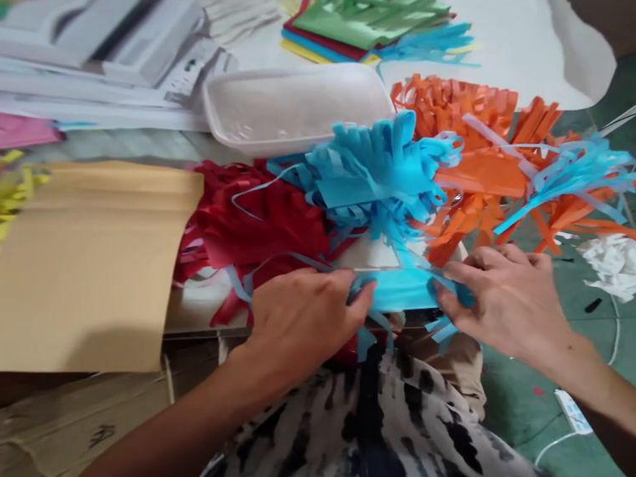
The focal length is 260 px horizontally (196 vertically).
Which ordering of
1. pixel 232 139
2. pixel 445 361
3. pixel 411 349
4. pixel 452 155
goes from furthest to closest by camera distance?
1. pixel 411 349
2. pixel 445 361
3. pixel 232 139
4. pixel 452 155

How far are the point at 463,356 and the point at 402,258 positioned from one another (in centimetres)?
32.3

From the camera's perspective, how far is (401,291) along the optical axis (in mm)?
272

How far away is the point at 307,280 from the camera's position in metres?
0.214

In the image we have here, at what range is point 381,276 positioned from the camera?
27.9cm

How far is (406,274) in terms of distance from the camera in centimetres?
27.7

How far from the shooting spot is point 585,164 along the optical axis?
248 millimetres

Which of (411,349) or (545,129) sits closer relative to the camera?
(545,129)

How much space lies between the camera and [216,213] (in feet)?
0.911

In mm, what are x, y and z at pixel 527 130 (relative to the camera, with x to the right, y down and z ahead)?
(284, -197, 329)

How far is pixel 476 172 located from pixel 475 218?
70 mm

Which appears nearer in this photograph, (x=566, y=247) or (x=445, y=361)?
(x=566, y=247)

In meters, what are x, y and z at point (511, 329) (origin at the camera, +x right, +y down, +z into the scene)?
(0.154, 0.097, 0.182)

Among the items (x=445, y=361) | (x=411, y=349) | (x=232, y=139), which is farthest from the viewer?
(x=411, y=349)

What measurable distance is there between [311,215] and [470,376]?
461 mm

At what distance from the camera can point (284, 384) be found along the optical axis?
183 millimetres

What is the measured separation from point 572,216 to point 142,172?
46.3 cm

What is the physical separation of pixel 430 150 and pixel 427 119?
0.280 feet

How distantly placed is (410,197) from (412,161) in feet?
0.171

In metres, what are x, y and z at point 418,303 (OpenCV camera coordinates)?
(0.108, 0.093, 0.267)

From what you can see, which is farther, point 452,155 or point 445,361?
point 445,361

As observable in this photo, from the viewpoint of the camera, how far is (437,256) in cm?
28.1

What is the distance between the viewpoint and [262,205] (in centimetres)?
28.7
